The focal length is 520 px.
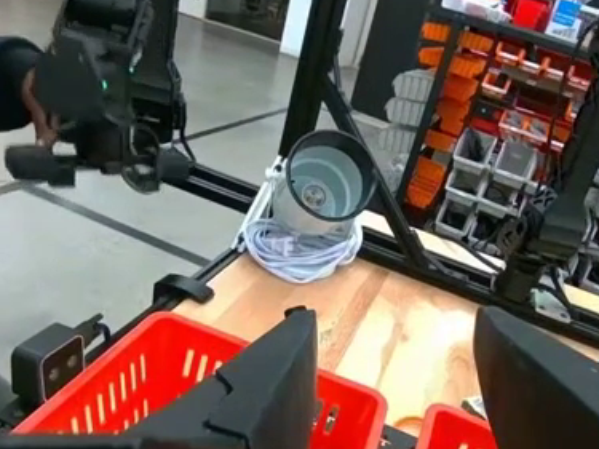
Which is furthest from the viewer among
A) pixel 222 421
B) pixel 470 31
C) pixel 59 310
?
pixel 470 31

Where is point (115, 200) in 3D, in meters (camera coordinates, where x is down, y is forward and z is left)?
(-0.110, 2.501, 0.853)

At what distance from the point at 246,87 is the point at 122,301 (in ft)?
10.671

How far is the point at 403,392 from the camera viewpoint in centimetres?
51.1

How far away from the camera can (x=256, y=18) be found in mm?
5739

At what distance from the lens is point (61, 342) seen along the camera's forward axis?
1.360 feet

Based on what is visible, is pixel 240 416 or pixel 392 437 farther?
pixel 392 437

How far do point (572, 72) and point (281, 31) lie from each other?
414.9 centimetres

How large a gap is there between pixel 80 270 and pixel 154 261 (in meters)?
0.274

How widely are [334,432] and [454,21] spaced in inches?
99.94

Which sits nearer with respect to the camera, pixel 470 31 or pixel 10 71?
pixel 10 71

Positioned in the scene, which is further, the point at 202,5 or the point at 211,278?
the point at 202,5

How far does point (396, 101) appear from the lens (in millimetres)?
2759

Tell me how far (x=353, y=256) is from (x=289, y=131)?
0.637 feet

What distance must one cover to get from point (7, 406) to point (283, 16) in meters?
5.765

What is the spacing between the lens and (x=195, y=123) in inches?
140.47

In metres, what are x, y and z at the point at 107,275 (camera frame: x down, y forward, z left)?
(0.191, 1.960, 0.701)

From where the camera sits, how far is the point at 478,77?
7.753ft

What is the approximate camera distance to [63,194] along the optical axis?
8.005ft

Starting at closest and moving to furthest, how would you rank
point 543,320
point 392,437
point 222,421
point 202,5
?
point 222,421 < point 392,437 < point 543,320 < point 202,5

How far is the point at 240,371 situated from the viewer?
0.247 ft

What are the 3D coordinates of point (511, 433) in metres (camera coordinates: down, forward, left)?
(0.035, 0.083, -0.036)

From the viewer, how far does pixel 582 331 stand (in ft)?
2.176
